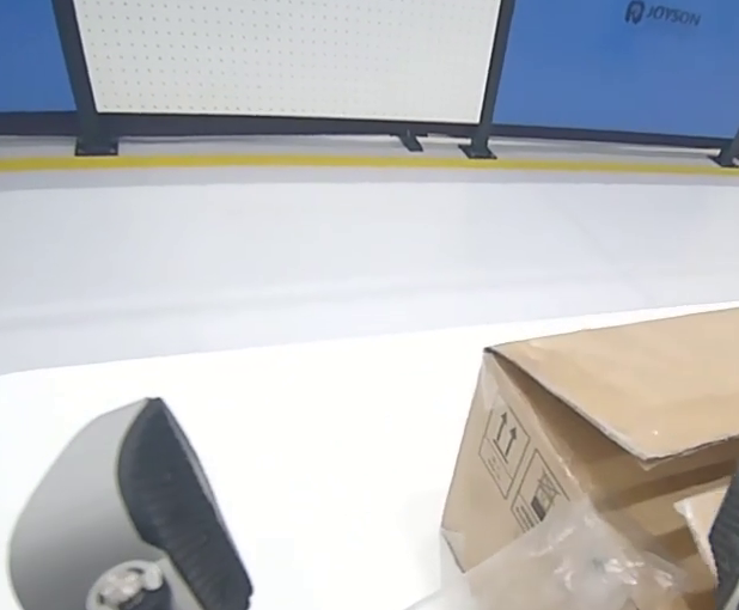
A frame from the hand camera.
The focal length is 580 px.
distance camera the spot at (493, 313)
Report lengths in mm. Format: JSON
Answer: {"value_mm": 1661}
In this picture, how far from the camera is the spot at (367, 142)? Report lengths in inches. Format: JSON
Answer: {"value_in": 101.6}
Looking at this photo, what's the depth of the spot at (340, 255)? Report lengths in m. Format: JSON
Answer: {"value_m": 1.847}
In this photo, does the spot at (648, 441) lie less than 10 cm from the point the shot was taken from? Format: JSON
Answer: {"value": false}
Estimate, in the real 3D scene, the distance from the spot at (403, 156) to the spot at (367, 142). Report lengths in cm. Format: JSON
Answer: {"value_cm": 17.4}
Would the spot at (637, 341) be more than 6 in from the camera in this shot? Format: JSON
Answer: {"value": true}
